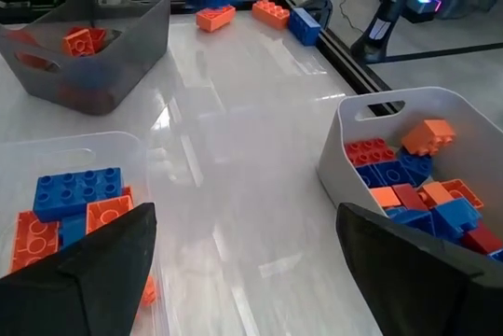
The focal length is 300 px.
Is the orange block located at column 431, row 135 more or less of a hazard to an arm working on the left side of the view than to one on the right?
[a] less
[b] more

a

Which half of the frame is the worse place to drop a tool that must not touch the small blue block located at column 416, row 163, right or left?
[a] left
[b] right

b

